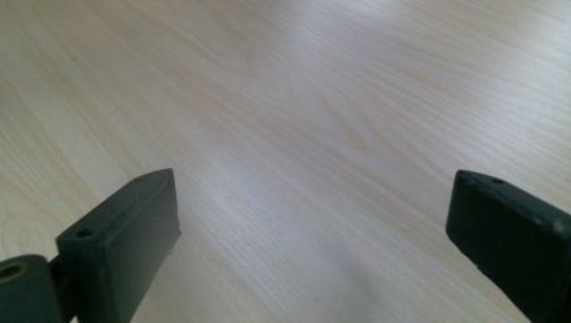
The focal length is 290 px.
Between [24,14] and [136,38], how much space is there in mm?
105

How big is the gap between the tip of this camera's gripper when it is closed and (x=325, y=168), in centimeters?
6.2

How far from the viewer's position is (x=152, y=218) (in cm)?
7.3

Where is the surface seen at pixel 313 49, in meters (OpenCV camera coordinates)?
(0.022, -0.089, 0.231)

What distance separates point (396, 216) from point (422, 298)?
41 millimetres

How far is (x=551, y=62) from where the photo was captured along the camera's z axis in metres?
0.23

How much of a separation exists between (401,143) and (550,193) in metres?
0.09

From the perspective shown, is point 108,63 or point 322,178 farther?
point 108,63

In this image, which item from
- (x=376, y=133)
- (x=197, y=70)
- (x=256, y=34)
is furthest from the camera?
(x=256, y=34)

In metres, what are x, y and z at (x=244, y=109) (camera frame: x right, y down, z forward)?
(-0.027, -0.034, 0.195)

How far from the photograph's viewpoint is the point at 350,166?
17.4 centimetres

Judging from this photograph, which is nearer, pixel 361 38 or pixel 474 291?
pixel 474 291

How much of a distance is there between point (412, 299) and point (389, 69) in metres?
0.16

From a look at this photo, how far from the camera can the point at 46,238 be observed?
146 millimetres

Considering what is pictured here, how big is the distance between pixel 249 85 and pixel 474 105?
0.520 feet

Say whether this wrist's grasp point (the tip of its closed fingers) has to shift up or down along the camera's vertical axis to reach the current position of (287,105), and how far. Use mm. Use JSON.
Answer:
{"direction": "up", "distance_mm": 44}

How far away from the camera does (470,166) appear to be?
17.7 centimetres

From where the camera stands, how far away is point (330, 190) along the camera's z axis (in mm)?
165

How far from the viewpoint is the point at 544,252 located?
0.06 meters

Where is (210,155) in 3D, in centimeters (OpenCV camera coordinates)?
(-4.4, -0.3, 17.5)

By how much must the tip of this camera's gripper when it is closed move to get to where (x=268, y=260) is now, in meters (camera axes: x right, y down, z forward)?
(-0.017, 0.042, 0.031)

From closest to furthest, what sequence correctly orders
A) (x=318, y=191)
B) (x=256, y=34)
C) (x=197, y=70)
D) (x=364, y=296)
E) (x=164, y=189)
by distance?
1. (x=164, y=189)
2. (x=364, y=296)
3. (x=318, y=191)
4. (x=197, y=70)
5. (x=256, y=34)

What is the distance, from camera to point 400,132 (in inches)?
7.43

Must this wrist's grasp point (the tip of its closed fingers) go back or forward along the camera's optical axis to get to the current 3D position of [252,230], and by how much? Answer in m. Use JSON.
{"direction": "forward", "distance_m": 0.039}

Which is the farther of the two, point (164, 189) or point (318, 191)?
point (318, 191)

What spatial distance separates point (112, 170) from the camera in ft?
0.55

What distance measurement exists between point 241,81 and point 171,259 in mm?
127
